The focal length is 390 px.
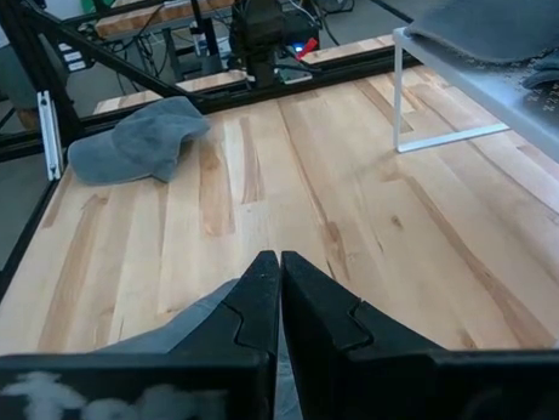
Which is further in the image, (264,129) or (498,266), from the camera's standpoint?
(264,129)

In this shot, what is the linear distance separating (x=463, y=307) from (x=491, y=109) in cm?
16.3

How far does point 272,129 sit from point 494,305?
15.79 inches

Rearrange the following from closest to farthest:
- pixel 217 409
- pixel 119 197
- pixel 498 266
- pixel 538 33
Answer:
pixel 217 409 < pixel 538 33 < pixel 498 266 < pixel 119 197

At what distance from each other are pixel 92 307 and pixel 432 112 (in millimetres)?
526

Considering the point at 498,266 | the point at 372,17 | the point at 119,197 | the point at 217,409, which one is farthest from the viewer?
the point at 372,17

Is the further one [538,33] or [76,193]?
[76,193]

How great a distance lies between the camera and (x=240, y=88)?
0.73 metres

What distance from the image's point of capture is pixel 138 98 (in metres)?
0.79

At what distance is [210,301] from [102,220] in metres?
0.26

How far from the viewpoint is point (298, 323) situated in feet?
0.29

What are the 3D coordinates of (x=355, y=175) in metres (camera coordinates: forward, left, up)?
(0.505, -0.095, 0.044)

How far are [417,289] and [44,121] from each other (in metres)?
0.61

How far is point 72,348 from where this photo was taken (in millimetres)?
362

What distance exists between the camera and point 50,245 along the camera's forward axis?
484 mm

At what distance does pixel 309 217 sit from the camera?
1.500 feet

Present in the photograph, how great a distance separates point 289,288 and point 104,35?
180.3 centimetres

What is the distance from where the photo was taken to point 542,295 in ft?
1.14

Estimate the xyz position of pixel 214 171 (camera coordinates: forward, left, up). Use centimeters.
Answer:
(56.1, 9.5, 5.5)

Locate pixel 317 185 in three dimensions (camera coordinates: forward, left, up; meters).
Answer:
(0.501, -0.046, 0.031)

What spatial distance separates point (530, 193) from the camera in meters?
0.44

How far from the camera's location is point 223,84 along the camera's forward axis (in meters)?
0.75
